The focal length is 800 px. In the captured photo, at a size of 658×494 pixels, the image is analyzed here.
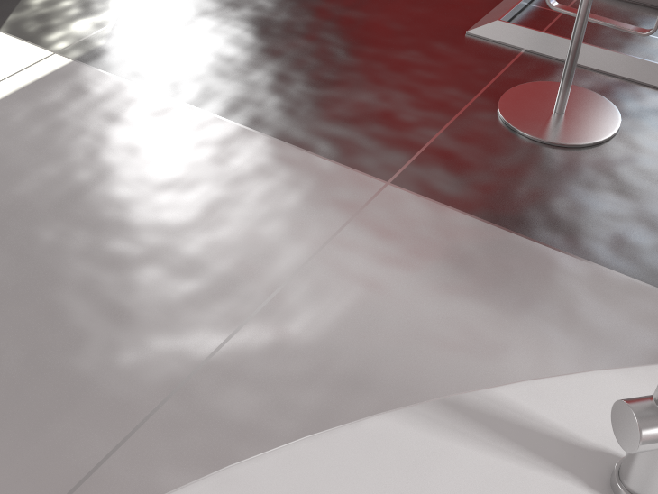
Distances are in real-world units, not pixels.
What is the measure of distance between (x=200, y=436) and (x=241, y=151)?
1117 mm

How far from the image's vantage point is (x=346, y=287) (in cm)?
214

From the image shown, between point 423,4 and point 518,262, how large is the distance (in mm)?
1671

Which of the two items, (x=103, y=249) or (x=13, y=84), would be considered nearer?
(x=103, y=249)

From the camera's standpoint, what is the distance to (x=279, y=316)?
6.73 ft

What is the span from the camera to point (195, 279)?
2.15 meters

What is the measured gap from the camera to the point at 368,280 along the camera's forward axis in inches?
85.1

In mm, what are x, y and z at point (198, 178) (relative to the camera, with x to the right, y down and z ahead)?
(-409, -213, 2493)

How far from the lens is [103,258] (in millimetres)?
2203

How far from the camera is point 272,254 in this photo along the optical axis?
2232 millimetres

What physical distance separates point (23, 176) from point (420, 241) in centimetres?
125

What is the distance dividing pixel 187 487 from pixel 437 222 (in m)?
1.76

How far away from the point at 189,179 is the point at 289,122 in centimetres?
46

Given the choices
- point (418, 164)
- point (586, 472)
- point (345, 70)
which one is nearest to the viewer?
point (586, 472)

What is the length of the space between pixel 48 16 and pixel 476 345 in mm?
2387

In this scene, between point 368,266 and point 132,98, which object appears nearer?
point 368,266

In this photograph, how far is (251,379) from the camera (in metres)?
1.89

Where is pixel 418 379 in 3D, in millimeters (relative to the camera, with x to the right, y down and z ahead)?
(213, 314, 1910)

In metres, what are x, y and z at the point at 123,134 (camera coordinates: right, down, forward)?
(-0.69, -0.38, 2.67)

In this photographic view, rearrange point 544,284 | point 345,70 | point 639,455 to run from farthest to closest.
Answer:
1. point 345,70
2. point 544,284
3. point 639,455

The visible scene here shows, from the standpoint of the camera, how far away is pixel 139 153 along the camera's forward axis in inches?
102

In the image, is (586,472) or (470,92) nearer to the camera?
(586,472)

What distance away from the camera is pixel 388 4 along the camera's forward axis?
348 centimetres
